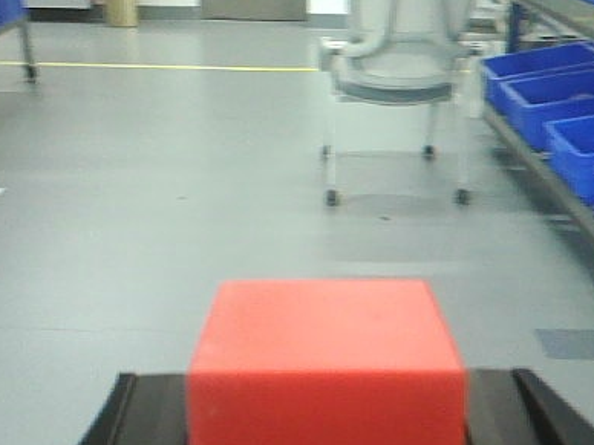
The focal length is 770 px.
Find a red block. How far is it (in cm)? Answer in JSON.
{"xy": [328, 384], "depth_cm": 9.1}
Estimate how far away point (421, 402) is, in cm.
9.3
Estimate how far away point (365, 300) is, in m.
0.105
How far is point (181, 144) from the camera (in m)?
3.221
